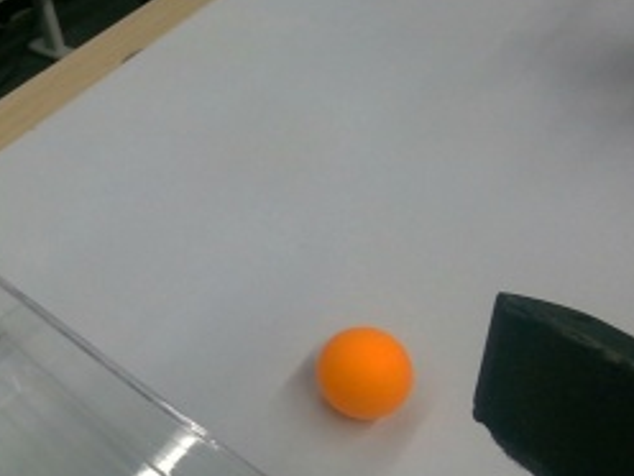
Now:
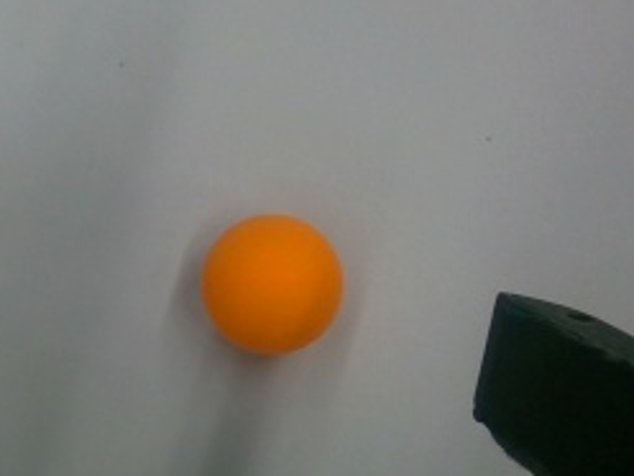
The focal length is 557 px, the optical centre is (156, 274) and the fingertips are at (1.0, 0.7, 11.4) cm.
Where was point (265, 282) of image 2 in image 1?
[360, 359]
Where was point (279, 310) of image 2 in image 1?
[366, 379]
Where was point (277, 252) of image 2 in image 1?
[371, 345]
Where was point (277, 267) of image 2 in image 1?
[370, 353]
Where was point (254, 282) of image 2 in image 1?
[353, 357]
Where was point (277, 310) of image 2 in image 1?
[365, 378]
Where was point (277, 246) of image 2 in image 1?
[372, 343]
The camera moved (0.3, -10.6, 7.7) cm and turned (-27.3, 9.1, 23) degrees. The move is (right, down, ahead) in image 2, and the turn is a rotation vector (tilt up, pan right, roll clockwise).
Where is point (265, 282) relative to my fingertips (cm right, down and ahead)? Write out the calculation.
Match in image 1: (360, 359)
Lens distortion: small
With the camera's turn undone = (360, 359) rotated by (27.3, -9.1, -23) degrees = (239, 22)
Shift in y = 22 − 282 = -260 px
Pixels from centre = 22 − 274 = -252 px
Depth = (focal length × move down − pixels from centre × move ahead) / shift = (557 × (-10.6) − (-252) × 7.7) / (-260) = (-5904.2 − (-1940.4)) / (-260) = -3963.8 / (-260) = 15.2 cm
Right of the camera = (x − centre x) × depth / focal length = (265 − 156) × 15.2 / 557 = 3.0 cm
Down from the camera = (y − centre y) × depth / focal length = (282 − 274) × 15.2 / 557 = 0.2 cm
Offset = (right, down, depth) − fingertips = (3.0, 0.2, 15.2) − (1.0, 0.7, 11.4) = (2.0, -0.5, 3.8) cm
Between the fingers? no
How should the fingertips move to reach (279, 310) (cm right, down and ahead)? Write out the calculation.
Match in image 1: (366, 379)
Lens distortion: small
With the camera's turn undone = (366, 379) rotated by (27.3, -9.1, -23) degrees = (250, 40)
Shift in y = 40 − 310 = -270 px
Pixels from centre = 40 − 274 = -234 px
Depth = (focal length × move down − pixels from centre × move ahead) / shift = (557 × (-10.6) − (-234) × 7.7) / (-270) = (-5904.2 − (-1801.8)) / (-270) = -4102.4 / (-270) = 15.2 cm
Right of the camera = (x − centre x) × depth / focal length = (279 − 156) × 15.2 / 557 = 3.4 cm
Down from the camera = (y − centre y) × depth / focal length = (310 − 274) × 15.2 / 557 = 1.0 cm
Offset = (right, down, depth) − fingertips = (3.4, 1.0, 15.2) − (1.0, 0.7, 11.4) = (2.4, 0.3, 3.8) cm
Between the fingers? no
